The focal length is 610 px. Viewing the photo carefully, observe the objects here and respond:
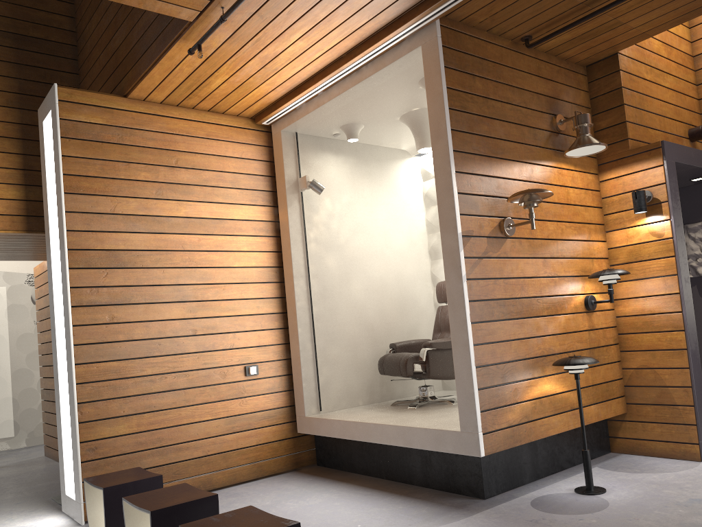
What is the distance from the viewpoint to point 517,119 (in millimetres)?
4211

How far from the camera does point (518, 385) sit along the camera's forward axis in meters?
3.91

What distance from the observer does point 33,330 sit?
26.8ft

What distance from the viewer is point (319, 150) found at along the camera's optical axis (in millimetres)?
5480

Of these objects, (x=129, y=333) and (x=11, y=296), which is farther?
(x=11, y=296)

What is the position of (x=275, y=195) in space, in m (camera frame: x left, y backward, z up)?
(0.67, -5.35, 0.86)

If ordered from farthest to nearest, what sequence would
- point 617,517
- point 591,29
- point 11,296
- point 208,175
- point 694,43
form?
point 11,296
point 694,43
point 208,175
point 591,29
point 617,517

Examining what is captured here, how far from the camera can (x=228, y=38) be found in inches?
152

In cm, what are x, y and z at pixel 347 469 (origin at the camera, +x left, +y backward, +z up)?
(3, -498, -144)

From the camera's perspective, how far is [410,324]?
5943mm

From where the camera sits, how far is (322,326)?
5292 mm

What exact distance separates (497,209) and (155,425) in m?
2.89

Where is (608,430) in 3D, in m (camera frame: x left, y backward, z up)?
(-2.04, -4.81, -1.08)

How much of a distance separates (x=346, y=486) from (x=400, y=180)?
3051mm

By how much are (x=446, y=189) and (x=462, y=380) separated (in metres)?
1.18

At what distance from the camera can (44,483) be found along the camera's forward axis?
18.5 feet

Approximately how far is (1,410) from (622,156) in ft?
24.5

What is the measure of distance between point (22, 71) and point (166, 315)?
263 cm

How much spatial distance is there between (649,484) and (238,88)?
13.1 feet

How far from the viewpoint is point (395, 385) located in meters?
5.74

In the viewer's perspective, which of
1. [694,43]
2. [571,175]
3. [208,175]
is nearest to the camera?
[571,175]

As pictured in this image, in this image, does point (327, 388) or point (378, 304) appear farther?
point (378, 304)
